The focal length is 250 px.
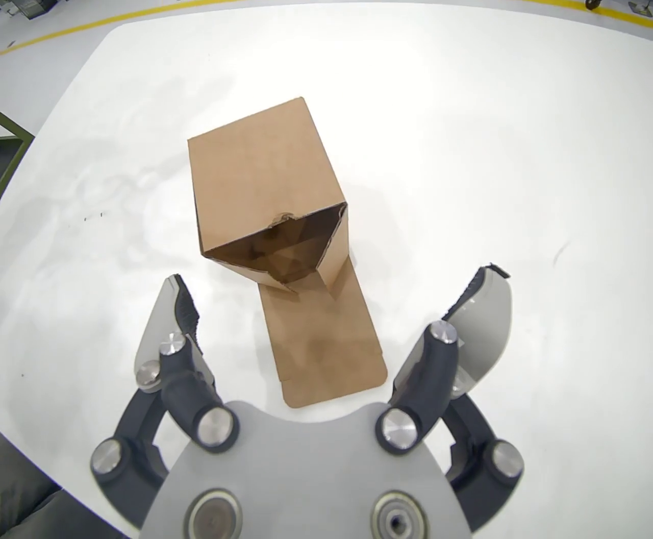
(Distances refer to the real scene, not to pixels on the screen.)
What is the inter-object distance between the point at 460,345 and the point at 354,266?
12.7 cm

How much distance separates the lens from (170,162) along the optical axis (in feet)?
0.873

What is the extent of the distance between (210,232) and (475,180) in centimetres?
21.1

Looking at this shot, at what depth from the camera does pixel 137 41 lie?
0.354 meters

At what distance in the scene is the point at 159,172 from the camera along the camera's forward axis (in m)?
0.265

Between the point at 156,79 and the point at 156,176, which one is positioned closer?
the point at 156,176

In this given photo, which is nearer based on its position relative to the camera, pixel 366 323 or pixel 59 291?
pixel 366 323

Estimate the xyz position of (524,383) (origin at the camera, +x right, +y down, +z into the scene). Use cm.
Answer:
(14.4, 8.2, 15.5)

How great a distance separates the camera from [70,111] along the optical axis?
0.335 meters

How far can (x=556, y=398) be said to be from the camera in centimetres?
14.8

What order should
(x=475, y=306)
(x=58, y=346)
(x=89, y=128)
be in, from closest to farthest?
(x=475, y=306) → (x=58, y=346) → (x=89, y=128)

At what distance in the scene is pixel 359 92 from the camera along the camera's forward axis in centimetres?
24.5

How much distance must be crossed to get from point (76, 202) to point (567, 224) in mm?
494

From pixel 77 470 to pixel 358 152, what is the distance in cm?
38.1

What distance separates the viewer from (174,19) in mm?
351

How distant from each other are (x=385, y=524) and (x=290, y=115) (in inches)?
6.64

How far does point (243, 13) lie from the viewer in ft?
1.049

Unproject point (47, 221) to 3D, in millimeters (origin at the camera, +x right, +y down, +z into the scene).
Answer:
(-322, -52, 278)

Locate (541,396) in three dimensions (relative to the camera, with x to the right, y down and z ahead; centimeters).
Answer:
(15.4, 8.9, 15.1)

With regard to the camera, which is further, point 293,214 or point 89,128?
point 89,128

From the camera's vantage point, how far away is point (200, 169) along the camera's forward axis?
14.1cm

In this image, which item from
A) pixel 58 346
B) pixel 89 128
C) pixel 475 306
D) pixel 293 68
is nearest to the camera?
pixel 475 306

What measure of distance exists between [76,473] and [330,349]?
250 millimetres
